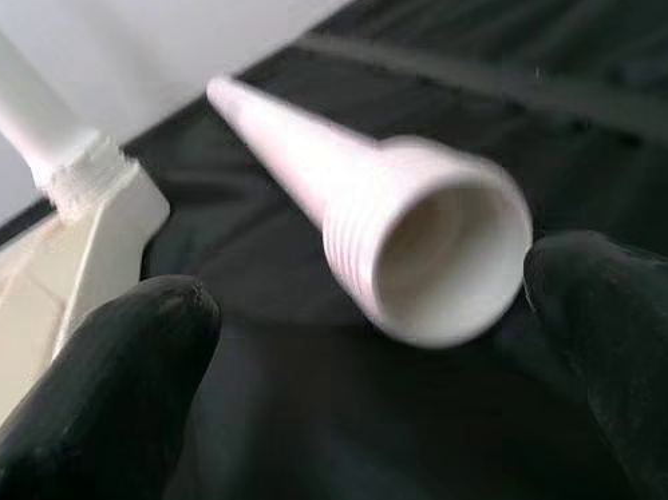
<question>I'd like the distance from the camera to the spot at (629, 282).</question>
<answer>75 millimeters</answer>
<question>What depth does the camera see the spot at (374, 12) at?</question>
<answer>478 millimeters</answer>
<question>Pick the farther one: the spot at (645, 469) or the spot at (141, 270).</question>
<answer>the spot at (141, 270)</answer>
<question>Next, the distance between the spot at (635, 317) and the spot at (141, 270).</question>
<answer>247 millimeters</answer>
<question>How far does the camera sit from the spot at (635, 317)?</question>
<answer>71 millimeters</answer>
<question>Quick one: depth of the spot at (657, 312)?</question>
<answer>69 millimeters</answer>
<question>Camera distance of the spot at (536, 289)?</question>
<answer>98 millimeters</answer>
